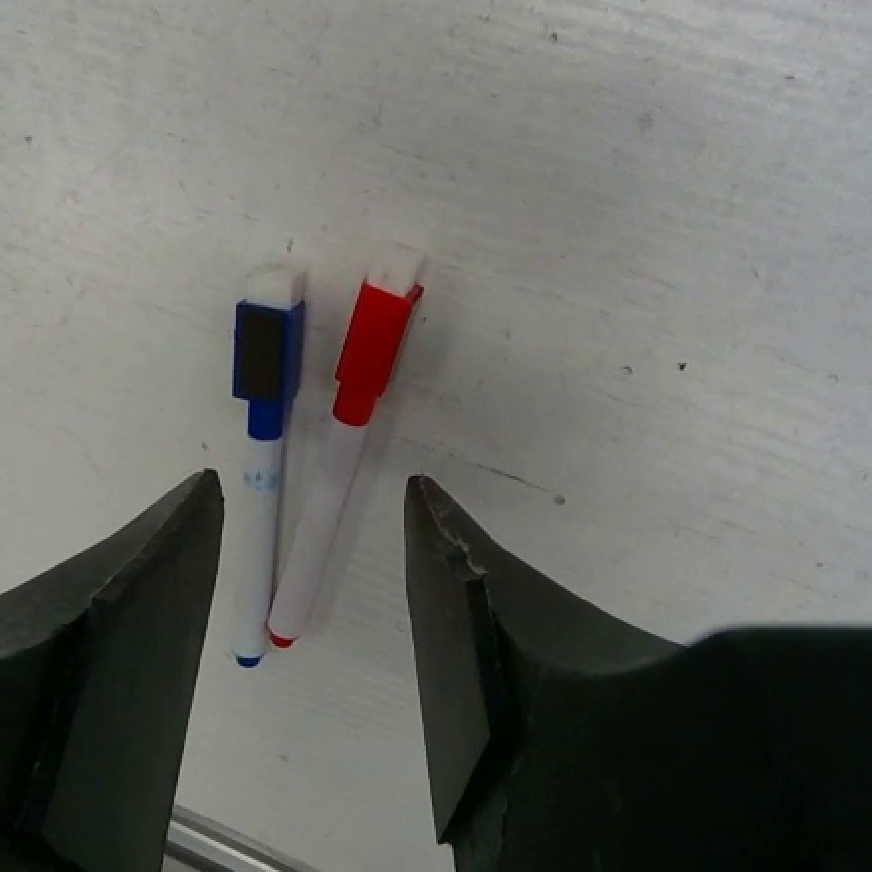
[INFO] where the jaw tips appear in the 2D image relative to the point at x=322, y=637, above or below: above
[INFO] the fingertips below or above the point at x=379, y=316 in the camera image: below
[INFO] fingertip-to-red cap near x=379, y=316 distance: 4 centimetres
